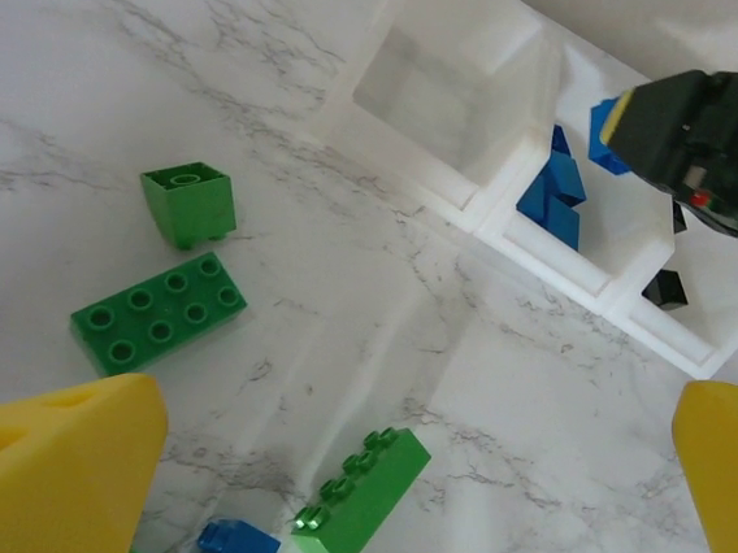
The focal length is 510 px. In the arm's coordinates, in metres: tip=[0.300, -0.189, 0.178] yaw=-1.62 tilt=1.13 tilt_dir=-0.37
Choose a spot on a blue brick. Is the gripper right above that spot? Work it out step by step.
Blue brick: at (224, 539)
Where the gripper would land: (203, 470)
Gap right in the image ≈ 0.006 m
Gap up in the image ≈ -0.026 m
Image right, in the arm's axes = (cos(yaw), sin(yaw)) = (cos(-1.62), sin(-1.62)) = (-0.049, -0.999)
Image up, in the arm's axes = (-sin(yaw), cos(yaw)) = (0.999, -0.049)
Move = gap right × image right + gap up × image up = 0.006 × (-0.049, -0.999) + (-0.026) × (0.999, -0.049) = (-0.026, -0.005) m
New position = tip + move = (0.300, -0.189) + (-0.026, -0.005) = (0.274, -0.194) m
Distance to move = √((-0.026)² + (-0.005)²) = 0.026 m
Lined up (within 0.02 m)? 0.026 ≥ 0.02, so no
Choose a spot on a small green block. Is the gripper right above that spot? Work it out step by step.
Small green block: at (189, 196)
Where the gripper would land: (203, 470)
Gap right in the image ≈ -0.038 m
Gap up in the image ≈ 0.111 m
Image right, in the arm's axes = (cos(yaw), sin(yaw)) = (cos(-1.62), sin(-1.62)) = (-0.049, -0.999)
Image up, in the arm's axes = (-sin(yaw), cos(yaw)) = (0.999, -0.049)
Move = gap right × image right + gap up × image up = -0.038 × (-0.049, -0.999) + 0.111 × (0.999, -0.049) = (0.113, 0.033) m
New position = tip + move = (0.300, -0.189) + (0.113, 0.033) = (0.413, -0.156) m
Distance to move = √(0.113² + 0.033²) = 0.118 m
Lined up (within 0.02 m)? 0.118 ≥ 0.02, so no
